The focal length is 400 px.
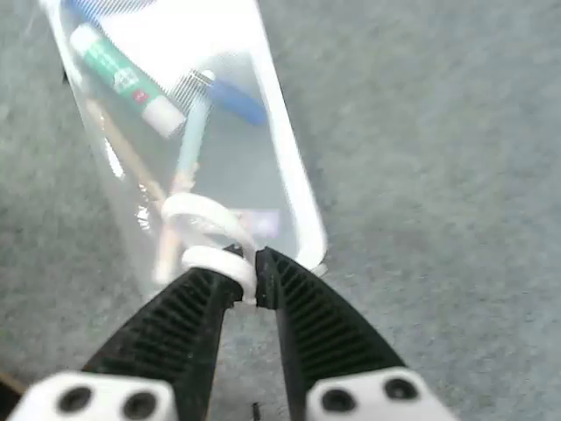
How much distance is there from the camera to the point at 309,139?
0.863 ft

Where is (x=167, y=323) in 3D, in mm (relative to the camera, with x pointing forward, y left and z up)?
(99, 27, -29)

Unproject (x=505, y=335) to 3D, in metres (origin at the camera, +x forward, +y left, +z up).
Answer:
(0.296, -0.171, -0.096)

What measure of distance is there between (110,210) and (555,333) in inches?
13.18

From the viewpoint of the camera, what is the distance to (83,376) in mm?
78

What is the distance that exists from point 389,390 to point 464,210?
23.5 centimetres

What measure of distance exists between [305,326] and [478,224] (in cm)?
23.1

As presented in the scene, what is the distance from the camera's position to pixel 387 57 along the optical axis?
0.265 metres

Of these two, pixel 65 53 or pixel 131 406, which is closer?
pixel 131 406

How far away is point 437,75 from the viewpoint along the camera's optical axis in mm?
271

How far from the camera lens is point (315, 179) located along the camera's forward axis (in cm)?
26.6

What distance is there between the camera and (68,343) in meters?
0.258

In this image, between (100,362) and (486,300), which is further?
(486,300)

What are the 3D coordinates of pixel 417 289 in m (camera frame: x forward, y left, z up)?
(0.284, -0.101, -0.059)

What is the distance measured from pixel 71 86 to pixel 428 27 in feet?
0.760

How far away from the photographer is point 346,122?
0.265 metres

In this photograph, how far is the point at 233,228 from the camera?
14.1 centimetres

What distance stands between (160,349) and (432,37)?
264 millimetres

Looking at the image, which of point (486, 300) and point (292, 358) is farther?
point (486, 300)

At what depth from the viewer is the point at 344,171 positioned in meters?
0.269

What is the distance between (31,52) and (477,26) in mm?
286
